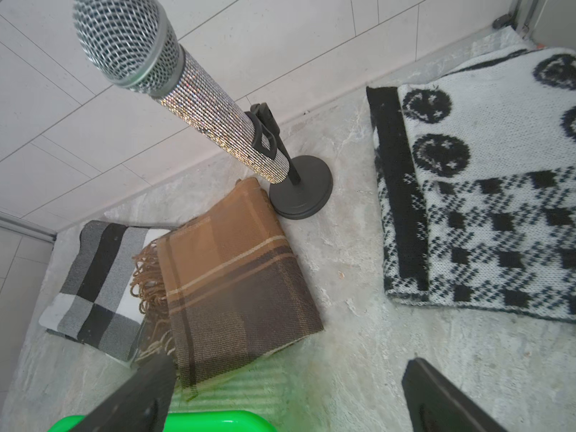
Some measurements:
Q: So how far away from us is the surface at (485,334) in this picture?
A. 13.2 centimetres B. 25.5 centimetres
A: B
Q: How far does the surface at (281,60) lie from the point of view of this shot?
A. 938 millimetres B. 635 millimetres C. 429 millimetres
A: C
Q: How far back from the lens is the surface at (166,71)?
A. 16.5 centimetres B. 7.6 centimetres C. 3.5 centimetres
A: A
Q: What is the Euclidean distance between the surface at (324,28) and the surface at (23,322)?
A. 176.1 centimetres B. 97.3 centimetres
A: B
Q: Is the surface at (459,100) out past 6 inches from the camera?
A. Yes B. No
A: A
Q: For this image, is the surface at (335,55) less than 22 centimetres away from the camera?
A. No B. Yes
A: A
